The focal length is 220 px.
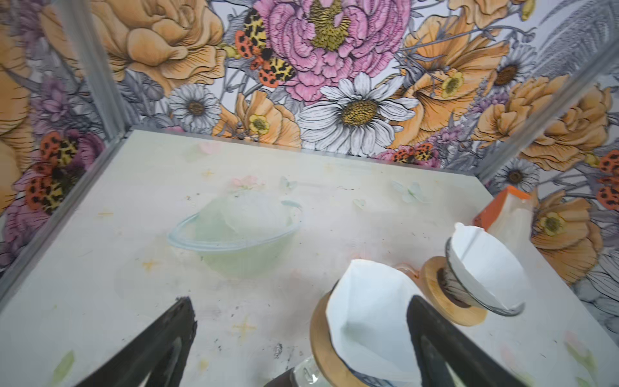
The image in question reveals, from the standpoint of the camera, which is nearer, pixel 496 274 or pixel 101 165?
pixel 496 274

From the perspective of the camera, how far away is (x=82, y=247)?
0.355 metres

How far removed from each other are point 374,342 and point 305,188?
1.191 feet

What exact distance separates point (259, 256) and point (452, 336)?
0.375 meters

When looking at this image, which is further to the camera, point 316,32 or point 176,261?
point 316,32

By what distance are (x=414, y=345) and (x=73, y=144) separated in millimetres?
658

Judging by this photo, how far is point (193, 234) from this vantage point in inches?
16.22

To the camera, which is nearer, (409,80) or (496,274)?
(496,274)

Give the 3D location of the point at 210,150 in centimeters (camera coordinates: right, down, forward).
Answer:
(-24.2, -8.8, 57.4)

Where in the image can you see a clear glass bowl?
(234, 234)

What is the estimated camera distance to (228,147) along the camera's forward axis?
59.8 cm

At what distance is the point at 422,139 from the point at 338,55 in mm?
391

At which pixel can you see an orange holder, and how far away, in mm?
(505, 214), 510 mm

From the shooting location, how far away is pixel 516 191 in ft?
1.768

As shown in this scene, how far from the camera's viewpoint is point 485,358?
6.2cm

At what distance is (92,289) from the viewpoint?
0.322 meters

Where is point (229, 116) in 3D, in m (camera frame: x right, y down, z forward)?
(-0.203, -0.181, 0.606)

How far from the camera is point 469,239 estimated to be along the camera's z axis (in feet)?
1.120

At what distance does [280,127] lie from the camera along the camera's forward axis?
0.643 meters
